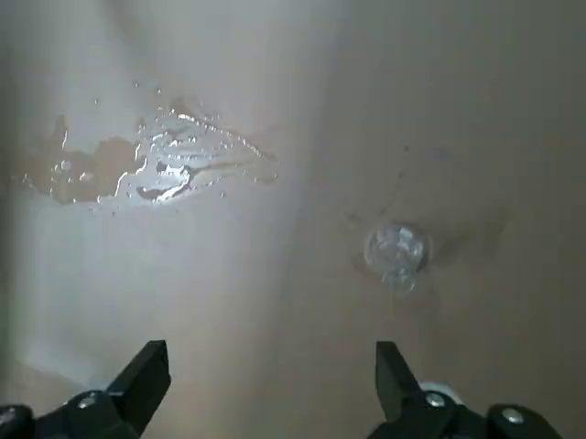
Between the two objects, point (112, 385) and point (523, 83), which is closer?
point (112, 385)

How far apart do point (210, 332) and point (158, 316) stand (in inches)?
4.14

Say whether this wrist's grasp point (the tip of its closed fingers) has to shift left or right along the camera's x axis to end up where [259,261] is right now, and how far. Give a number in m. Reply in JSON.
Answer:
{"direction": "left", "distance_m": 0.049}

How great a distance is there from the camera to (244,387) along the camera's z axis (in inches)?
25.35

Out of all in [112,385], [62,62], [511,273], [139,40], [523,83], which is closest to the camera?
[112,385]

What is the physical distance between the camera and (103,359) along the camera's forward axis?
2.325 feet

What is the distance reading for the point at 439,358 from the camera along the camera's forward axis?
55.3cm

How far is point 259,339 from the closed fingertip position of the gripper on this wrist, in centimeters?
49.1

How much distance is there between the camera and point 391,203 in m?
0.53

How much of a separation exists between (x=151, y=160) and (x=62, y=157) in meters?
0.18

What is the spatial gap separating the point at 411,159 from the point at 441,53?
0.480ft

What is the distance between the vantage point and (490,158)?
487mm

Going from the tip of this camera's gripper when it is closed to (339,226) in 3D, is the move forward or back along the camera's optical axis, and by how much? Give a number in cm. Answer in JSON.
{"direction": "forward", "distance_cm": 39.7}

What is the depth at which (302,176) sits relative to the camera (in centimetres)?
55.2

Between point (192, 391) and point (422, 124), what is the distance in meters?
0.62

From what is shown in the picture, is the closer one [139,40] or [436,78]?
[436,78]

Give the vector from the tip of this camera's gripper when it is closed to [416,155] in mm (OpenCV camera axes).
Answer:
(184, -148, 353)

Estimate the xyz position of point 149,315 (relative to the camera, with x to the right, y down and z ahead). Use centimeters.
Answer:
(-27.2, 17.7, 66.4)

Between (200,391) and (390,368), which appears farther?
(200,391)

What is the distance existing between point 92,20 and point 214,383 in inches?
26.32

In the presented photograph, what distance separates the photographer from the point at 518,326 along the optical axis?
0.52 metres

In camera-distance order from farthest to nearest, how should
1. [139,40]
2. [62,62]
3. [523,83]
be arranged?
1. [62,62]
2. [139,40]
3. [523,83]

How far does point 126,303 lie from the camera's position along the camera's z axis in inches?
26.43

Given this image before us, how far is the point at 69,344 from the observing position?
0.72 metres

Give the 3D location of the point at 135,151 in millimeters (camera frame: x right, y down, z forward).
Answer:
(-273, -120, 610)

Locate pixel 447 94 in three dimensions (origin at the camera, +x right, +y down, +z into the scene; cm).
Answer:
(21.1, -17.4, 48.6)

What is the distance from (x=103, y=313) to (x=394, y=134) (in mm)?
626
